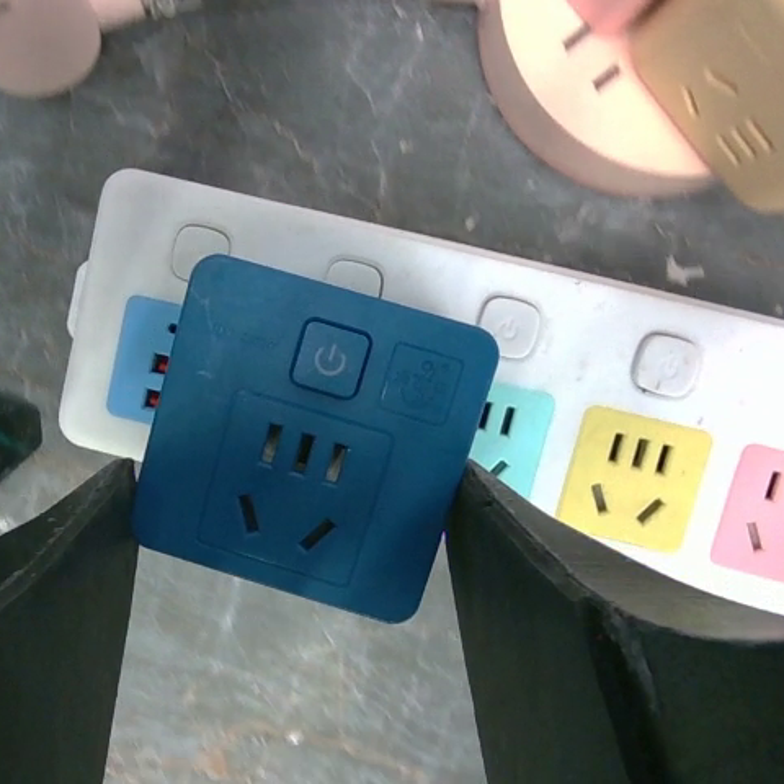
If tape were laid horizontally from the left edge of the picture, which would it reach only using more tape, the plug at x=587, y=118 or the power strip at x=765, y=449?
the power strip

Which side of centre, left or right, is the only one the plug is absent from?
left

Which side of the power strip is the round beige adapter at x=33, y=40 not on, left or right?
right

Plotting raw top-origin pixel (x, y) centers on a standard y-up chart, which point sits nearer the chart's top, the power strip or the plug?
the power strip

